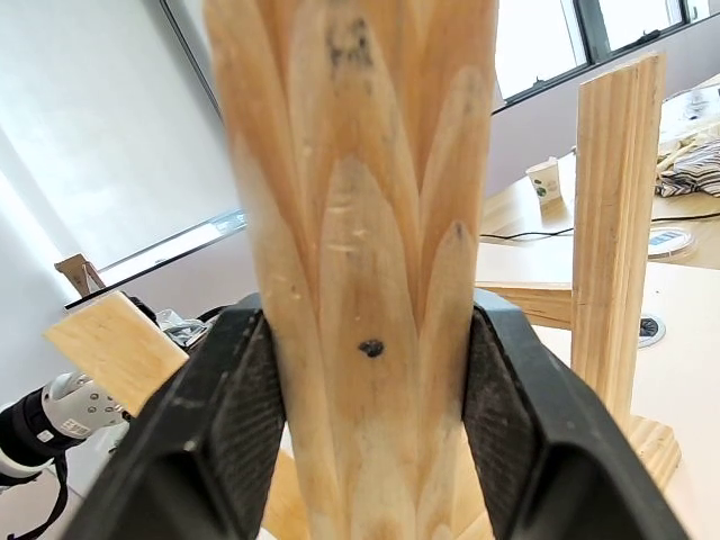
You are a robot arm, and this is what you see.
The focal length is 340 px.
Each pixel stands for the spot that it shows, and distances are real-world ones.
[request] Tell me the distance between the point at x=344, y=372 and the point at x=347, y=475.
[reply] 0.030 metres.
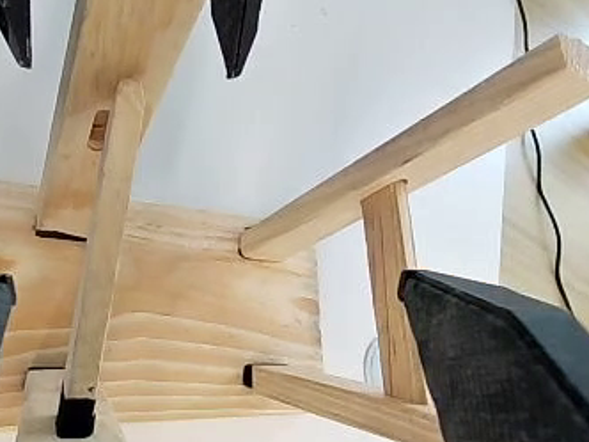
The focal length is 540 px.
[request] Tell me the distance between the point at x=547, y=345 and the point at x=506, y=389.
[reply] 0.008 metres.
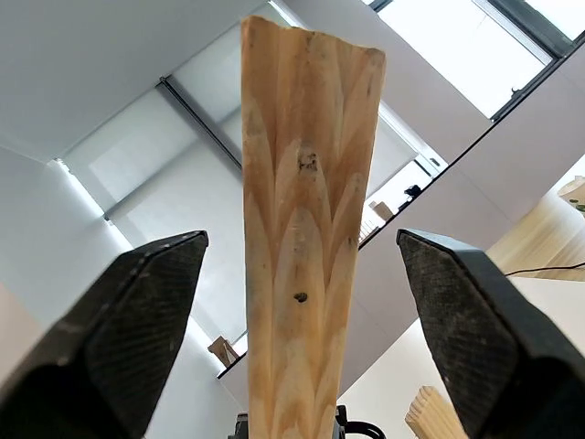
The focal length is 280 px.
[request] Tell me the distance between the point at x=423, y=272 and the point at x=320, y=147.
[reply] 0.049 metres.
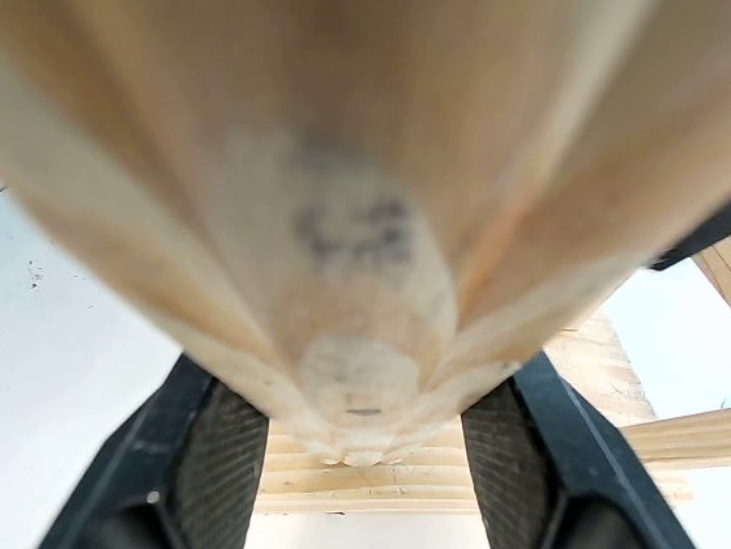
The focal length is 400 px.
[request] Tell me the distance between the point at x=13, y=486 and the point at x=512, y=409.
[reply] 0.222 metres.
